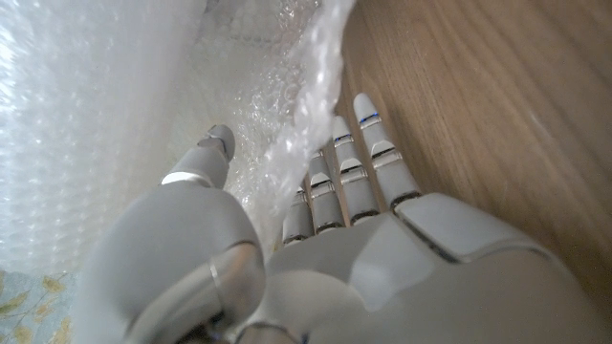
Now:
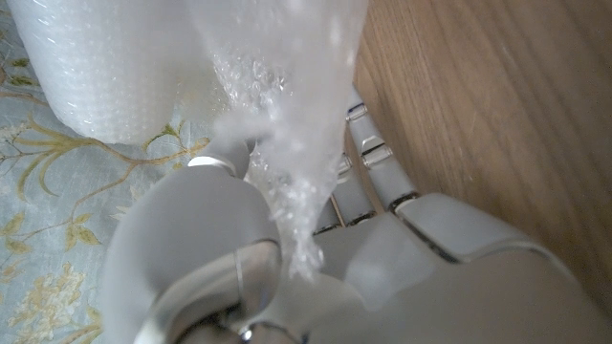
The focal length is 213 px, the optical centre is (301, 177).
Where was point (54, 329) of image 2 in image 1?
out of view
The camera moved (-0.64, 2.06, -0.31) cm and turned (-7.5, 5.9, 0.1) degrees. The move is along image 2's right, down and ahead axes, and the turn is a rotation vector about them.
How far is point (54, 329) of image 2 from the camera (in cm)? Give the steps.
In image 1: out of view, so can't triangulate
Depth ≈ 29.1 cm
